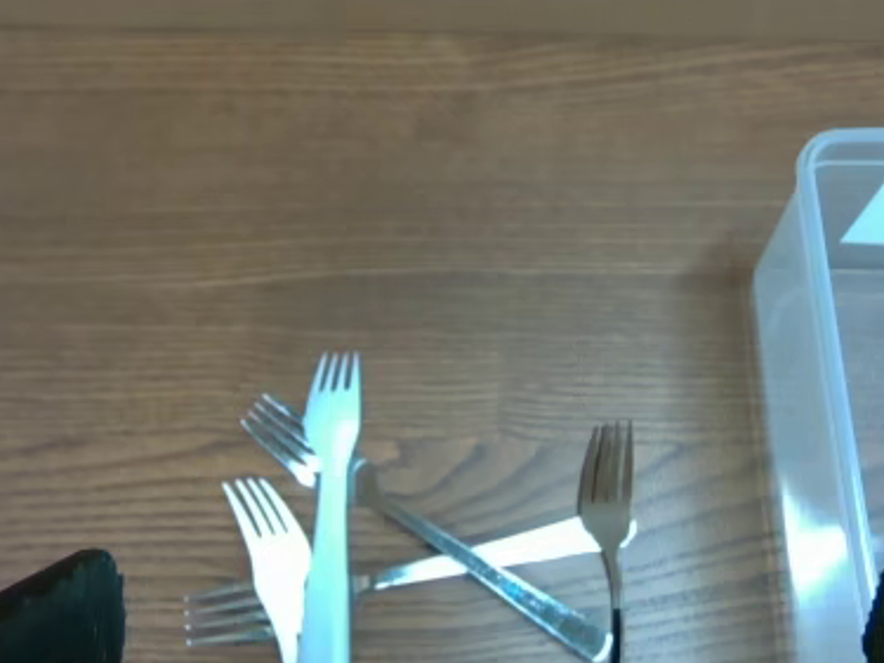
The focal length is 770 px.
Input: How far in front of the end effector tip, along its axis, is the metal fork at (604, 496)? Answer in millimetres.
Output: Still 209 mm.
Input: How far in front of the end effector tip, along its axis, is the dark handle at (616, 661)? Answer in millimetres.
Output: Still 155 mm.
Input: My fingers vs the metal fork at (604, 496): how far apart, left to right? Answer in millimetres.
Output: 48 mm to the right or so.
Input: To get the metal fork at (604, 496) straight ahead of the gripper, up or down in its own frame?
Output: Move down.
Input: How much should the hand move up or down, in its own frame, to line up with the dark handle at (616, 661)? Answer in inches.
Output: The gripper should go 7.8 in down.
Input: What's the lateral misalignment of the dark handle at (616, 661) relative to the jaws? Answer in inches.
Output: Best guess: 1.9 in to the right.
